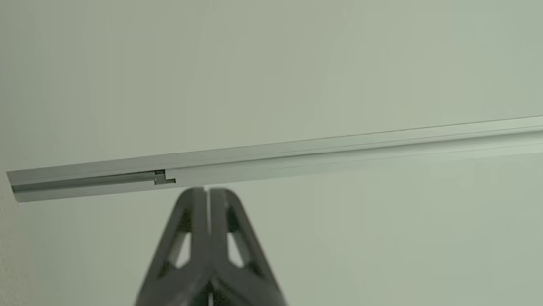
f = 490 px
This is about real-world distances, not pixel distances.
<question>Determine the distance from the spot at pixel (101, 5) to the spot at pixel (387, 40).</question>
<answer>about 271mm</answer>
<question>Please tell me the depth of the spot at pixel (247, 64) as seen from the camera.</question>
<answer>about 450mm</answer>
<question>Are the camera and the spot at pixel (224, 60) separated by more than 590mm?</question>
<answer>no</answer>
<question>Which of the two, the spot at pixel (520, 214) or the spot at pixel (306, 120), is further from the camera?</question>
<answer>the spot at pixel (520, 214)</answer>
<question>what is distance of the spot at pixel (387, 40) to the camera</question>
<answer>about 451mm</answer>
